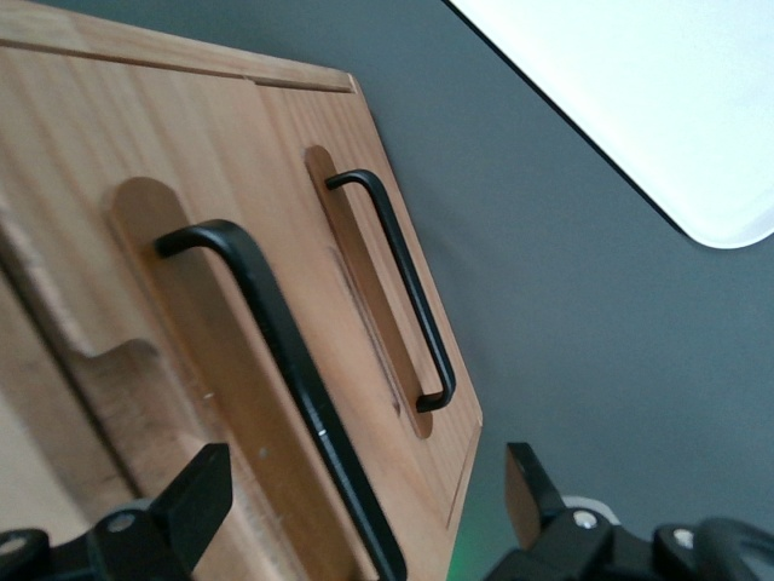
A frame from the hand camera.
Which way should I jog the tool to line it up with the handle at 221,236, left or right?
Left.
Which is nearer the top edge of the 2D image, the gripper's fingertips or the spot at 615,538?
The gripper's fingertips.
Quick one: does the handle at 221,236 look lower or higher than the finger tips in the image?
Higher.
